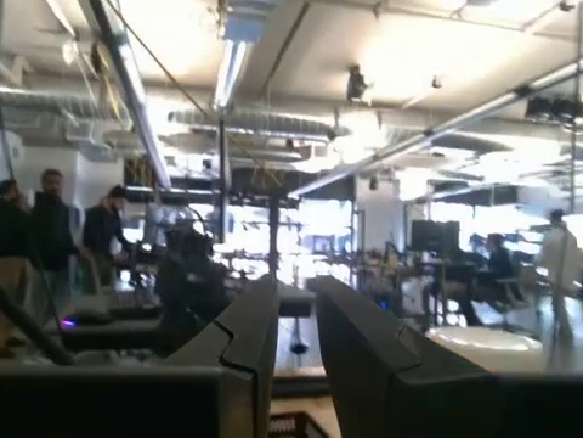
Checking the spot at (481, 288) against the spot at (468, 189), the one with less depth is the spot at (481, 288).
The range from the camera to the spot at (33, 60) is 3.90 meters.
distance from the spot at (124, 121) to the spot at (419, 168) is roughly 3.88 meters
